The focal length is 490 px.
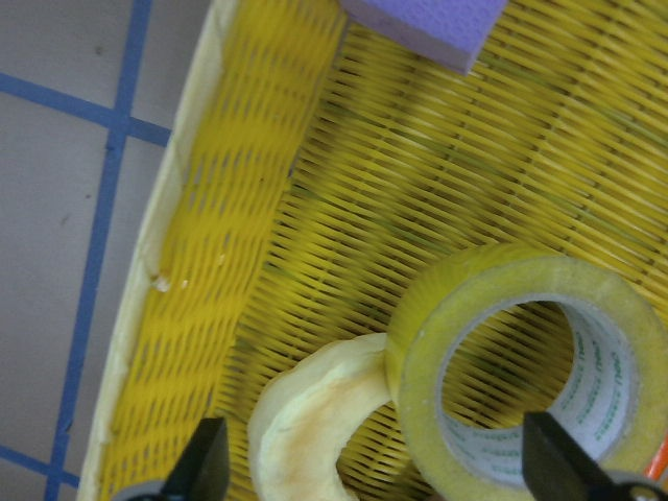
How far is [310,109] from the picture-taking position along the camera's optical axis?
238 mm

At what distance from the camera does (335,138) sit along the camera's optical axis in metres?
0.244

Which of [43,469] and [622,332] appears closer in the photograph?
[622,332]

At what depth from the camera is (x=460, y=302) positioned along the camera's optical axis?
0.630ft

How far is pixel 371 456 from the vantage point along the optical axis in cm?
27.7

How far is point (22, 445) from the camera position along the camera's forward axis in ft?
1.080

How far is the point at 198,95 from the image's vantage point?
0.570ft

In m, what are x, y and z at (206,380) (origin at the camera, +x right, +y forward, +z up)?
(-0.073, 0.274, -0.073)

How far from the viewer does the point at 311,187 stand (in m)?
0.251

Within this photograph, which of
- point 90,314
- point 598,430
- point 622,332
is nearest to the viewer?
point 622,332

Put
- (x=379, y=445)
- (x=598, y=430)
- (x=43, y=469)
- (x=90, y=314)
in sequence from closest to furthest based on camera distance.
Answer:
(x=598, y=430) < (x=379, y=445) < (x=90, y=314) < (x=43, y=469)

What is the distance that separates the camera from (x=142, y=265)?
193 mm

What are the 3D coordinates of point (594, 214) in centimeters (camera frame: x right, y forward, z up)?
(12.6, 23.7, 1.8)

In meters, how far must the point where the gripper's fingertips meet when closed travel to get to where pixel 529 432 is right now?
0.049

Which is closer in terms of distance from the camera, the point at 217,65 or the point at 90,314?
the point at 217,65

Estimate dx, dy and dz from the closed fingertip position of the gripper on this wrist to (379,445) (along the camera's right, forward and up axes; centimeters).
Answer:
(1.3, 11.4, -5.2)

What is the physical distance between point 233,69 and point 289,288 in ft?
0.401

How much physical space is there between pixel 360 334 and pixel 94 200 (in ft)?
0.555

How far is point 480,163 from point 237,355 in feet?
0.553

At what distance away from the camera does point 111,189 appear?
0.274 m

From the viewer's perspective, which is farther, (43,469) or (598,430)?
(43,469)

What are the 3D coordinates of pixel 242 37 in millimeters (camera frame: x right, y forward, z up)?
(-34, 177, 78)

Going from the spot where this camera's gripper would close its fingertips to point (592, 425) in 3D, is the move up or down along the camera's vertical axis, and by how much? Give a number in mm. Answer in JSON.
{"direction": "down", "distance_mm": 22}

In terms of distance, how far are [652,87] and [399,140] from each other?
4.55 inches

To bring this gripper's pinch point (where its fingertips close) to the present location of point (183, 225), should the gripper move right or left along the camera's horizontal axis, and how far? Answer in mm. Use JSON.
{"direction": "left", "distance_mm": 75}

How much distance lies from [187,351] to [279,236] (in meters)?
0.075

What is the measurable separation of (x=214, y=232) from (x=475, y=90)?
139mm
